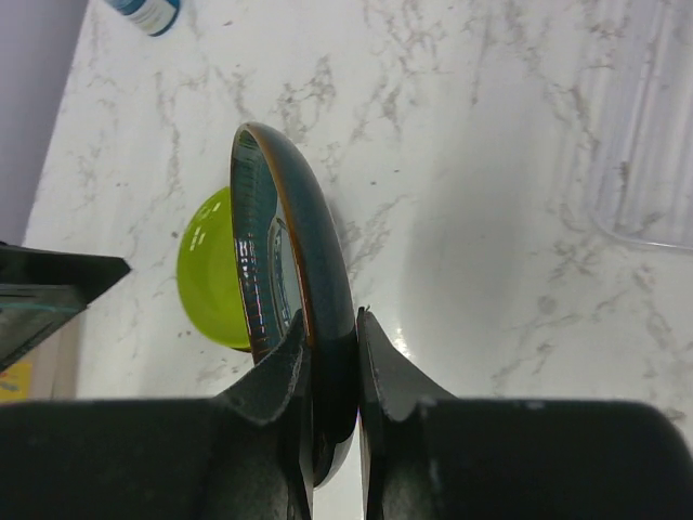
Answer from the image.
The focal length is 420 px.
Between point (559,109) and point (349,101), which is at greater depth?
(A) point (349,101) (B) point (559,109)
A
Need depth of point (245,369) from the camera.
(A) 4.5 cm (B) 9.3 cm (C) 39.8 cm (D) 19.3 cm
C
In terms of distance from the camera, by what margin does point (497,226) exceed point (652,393)?
(A) 5.6 cm (B) 7.9 cm (C) 11.2 cm
A
Estimate the depth separation of point (117,324) relative to point (441,122).
(A) 24.4 cm (B) 12.9 cm
B
Give me the direct distance from point (349,101) to point (245,369).
(A) 58.2 cm (B) 5.8 cm (C) 12.5 cm (D) 27.0 cm
D
